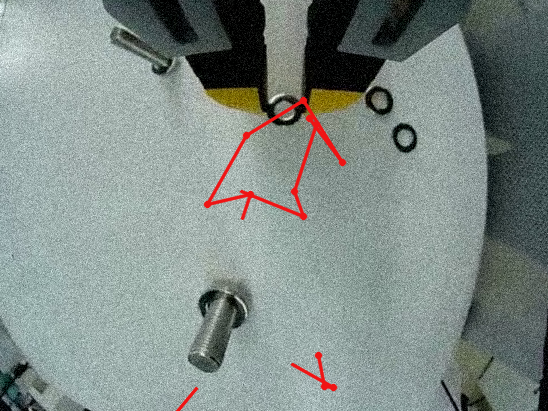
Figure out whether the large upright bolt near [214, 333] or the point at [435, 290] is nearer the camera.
large upright bolt near [214, 333]
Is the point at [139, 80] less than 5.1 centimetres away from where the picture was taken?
no
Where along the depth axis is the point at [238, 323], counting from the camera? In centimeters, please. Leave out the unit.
14.8
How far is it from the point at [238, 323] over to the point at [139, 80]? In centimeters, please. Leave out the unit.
17.8
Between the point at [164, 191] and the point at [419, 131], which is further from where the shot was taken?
point at [164, 191]
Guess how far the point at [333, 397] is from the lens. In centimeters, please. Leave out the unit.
19.5
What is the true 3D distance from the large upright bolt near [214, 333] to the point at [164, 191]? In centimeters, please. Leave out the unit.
9.2
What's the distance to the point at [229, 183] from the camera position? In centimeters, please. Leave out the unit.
14.2
